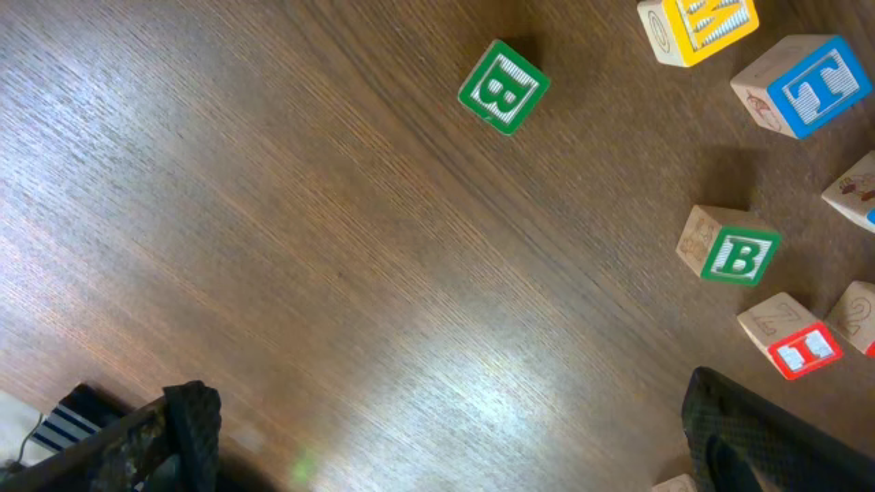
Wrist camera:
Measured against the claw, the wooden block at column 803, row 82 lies right.
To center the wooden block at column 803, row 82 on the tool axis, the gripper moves 15.1cm to the right and 5.3cm up.
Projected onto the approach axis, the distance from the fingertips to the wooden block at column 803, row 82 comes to 12.2cm.
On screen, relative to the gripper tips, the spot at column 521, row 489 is lower.
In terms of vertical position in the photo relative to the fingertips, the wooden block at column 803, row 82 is further up.
